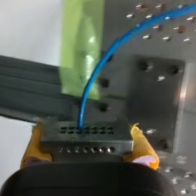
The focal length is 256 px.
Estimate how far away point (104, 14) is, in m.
0.283
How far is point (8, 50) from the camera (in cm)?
34.4
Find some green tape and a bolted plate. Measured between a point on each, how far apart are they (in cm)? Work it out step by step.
Green tape: at (82, 42), depth ~ 29.6 cm
Bolted plate: at (157, 94), depth ~ 27.1 cm
Difference in the image plane ~ 9.9 cm
Depth difference = 29.6 - 27.1 = 2.5 cm
Total distance = sqrt(difference in the image plane**2 + depth difference**2) = sqrt(9.9**2 + 2.5**2) = 10.2 cm
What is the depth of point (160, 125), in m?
0.275
